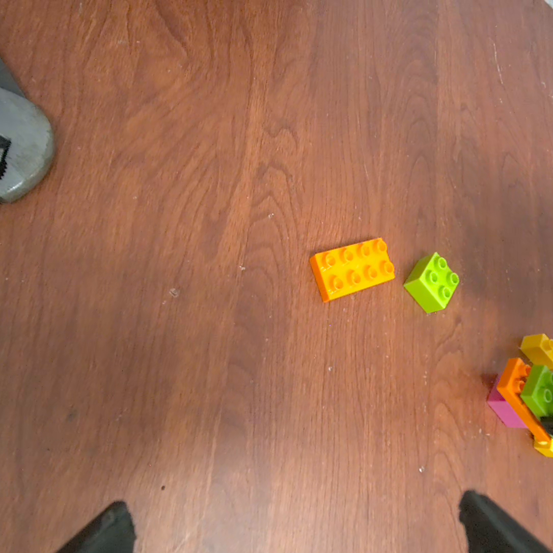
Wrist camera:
Query: Looking down the gripper's axis, how far ahead of the tips is the carrot located at (529, 397) (cm)?
Result: 15.7cm
Query: What side-to-side motion aligns the claw with the carrot located at (529, 397) (cm)?
Result: 18.4cm to the right
